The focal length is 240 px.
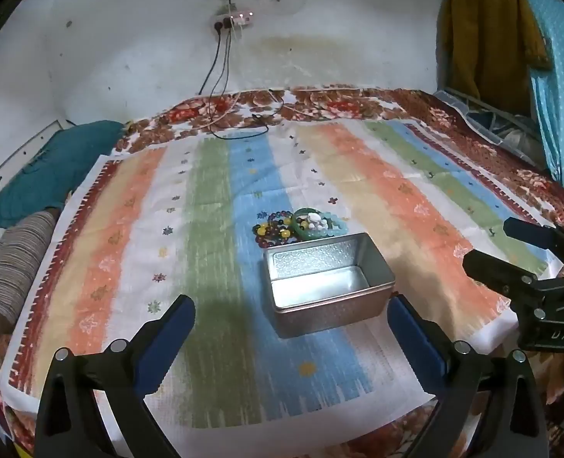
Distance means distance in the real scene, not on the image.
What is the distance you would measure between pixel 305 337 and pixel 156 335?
223mm

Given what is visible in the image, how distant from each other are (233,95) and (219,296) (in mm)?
942

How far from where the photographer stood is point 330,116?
0.86 meters

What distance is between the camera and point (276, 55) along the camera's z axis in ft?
2.82

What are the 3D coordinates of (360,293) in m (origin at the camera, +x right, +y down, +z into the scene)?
(0.085, 0.070, 0.241)

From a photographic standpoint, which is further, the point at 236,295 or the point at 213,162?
the point at 213,162

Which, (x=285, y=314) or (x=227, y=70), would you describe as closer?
(x=285, y=314)

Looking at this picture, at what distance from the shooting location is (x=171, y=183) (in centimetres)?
54.6

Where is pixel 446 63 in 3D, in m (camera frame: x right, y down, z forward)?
(0.924, -0.956, 0.850)

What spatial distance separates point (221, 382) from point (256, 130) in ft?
2.45

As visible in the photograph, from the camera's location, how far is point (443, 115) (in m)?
0.90

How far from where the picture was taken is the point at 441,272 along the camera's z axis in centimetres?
31.5

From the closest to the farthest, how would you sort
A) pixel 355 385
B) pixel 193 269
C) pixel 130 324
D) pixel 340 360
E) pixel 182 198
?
pixel 355 385 < pixel 340 360 < pixel 130 324 < pixel 193 269 < pixel 182 198

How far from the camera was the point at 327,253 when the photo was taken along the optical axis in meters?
0.32

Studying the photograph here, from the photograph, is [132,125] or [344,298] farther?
[132,125]

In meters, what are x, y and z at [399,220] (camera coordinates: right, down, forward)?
(0.225, -0.016, 0.418)

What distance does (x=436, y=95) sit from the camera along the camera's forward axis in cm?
99.8

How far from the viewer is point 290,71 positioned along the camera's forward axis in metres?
0.92

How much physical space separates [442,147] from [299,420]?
95.1cm

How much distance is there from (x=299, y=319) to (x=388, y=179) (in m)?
0.42

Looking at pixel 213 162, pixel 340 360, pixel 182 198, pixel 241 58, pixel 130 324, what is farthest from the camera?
pixel 241 58

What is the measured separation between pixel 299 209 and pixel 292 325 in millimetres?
248

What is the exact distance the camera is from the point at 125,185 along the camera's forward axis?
0.56 metres
